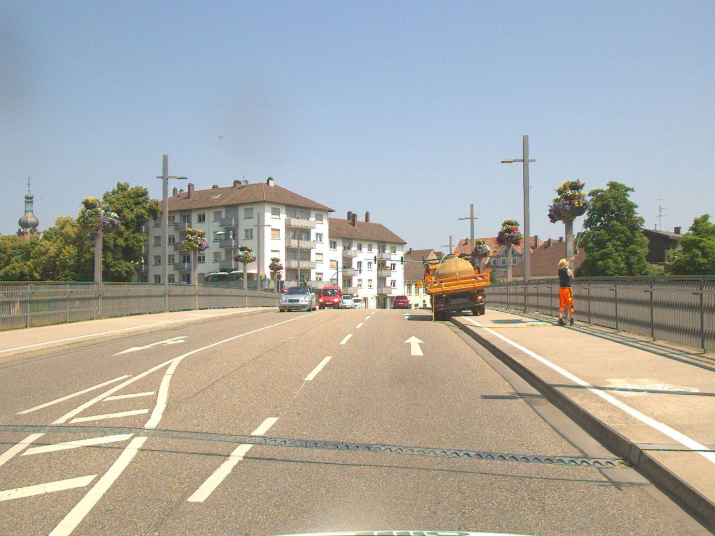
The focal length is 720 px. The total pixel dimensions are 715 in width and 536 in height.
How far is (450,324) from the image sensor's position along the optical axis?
25073 mm

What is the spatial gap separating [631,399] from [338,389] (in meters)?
3.84

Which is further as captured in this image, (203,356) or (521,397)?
(203,356)

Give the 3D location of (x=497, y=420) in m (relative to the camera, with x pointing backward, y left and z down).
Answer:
(-7.88, -1.53, 1.60)

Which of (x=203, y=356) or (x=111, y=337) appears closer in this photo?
(x=203, y=356)

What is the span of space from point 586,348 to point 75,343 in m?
11.5

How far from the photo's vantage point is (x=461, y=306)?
27.8 m

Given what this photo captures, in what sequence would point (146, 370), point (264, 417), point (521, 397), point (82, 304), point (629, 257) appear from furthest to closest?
point (629, 257) → point (82, 304) → point (146, 370) → point (521, 397) → point (264, 417)

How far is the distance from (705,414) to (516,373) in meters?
4.79

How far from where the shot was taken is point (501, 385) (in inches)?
411

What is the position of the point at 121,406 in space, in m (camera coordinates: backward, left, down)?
(-8.86, 2.87, 1.60)

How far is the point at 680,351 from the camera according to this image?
1284cm

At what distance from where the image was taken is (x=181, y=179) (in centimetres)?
3371

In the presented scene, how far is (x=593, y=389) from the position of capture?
29.5 ft

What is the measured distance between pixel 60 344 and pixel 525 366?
10.8m

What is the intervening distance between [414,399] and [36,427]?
438 cm

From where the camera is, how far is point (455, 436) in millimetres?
7102

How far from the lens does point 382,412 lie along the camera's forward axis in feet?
27.8

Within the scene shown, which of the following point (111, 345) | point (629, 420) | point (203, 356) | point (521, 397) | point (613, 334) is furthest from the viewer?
point (111, 345)

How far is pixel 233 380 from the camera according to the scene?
10827mm

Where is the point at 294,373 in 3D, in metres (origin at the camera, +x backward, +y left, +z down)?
(-11.54, 1.00, 1.61)

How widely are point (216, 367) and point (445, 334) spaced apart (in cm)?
935
